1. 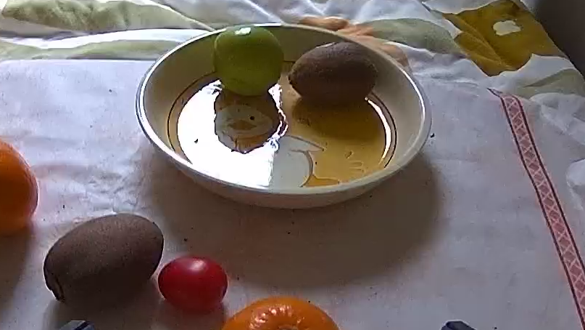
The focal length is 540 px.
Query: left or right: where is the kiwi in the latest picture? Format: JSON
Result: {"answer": "left"}
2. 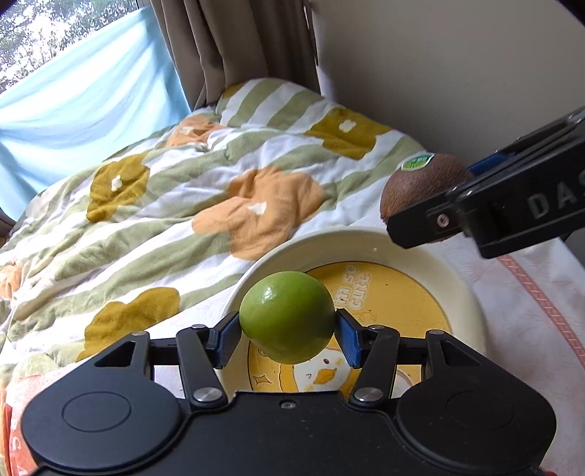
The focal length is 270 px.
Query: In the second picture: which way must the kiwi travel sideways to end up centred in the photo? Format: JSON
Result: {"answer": "left"}
